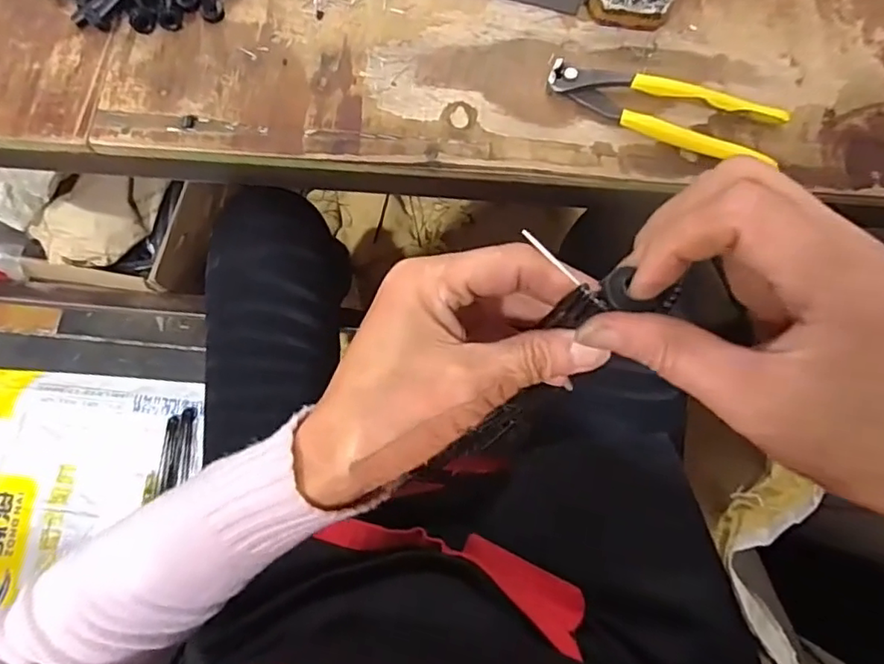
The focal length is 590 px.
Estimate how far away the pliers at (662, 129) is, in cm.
42.3
